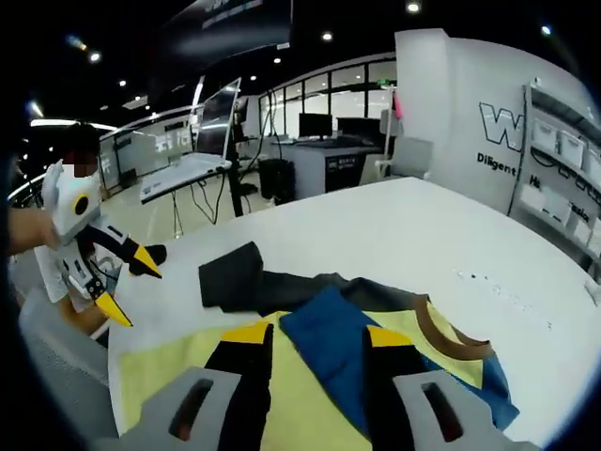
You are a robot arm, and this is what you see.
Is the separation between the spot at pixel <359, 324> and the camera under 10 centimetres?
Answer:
no
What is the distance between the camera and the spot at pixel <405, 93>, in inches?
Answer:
approximately 70.3 inches
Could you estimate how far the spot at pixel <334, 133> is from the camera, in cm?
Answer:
approximately 318.7 centimetres
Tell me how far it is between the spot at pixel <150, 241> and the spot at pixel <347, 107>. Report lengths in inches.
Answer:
approximately 158.3 inches
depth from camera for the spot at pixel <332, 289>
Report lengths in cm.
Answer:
approximately 25.3 centimetres
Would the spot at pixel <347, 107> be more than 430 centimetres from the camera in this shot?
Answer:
no
